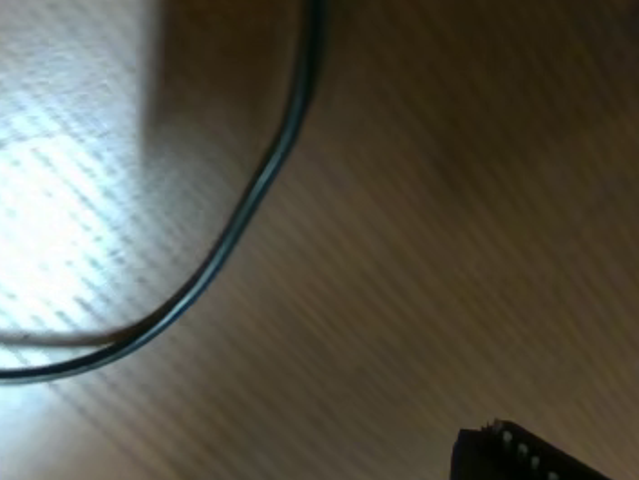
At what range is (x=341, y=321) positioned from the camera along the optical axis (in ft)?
0.548

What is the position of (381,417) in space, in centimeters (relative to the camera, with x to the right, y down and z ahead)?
(1.8, 5.5, 18.6)

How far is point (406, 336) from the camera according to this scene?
0.566ft

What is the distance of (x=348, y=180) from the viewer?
147 millimetres

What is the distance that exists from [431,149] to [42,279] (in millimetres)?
105

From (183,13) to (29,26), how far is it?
3.4 cm

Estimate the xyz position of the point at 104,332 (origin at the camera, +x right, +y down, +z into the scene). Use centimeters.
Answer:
(-6.0, 2.6, 15.8)

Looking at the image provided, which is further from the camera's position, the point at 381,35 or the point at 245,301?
the point at 245,301

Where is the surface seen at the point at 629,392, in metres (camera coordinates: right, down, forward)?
(0.093, 0.046, 0.194)

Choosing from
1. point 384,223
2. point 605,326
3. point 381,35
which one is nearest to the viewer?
point 381,35

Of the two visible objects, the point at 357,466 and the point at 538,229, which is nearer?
the point at 538,229

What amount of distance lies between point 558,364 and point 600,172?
0.198 feet

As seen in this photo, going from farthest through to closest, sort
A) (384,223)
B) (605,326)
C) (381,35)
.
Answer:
(605,326), (384,223), (381,35)

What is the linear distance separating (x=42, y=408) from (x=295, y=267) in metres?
0.090

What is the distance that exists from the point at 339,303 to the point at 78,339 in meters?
0.074

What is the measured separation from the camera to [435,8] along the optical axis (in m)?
0.132

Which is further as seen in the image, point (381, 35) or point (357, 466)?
point (357, 466)

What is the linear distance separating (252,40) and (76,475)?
147 mm

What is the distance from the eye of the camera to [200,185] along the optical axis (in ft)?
0.467

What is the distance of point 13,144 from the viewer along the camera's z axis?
0.130 meters

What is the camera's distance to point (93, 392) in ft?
0.548

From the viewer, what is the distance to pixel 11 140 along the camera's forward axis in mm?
130

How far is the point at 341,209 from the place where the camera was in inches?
5.94
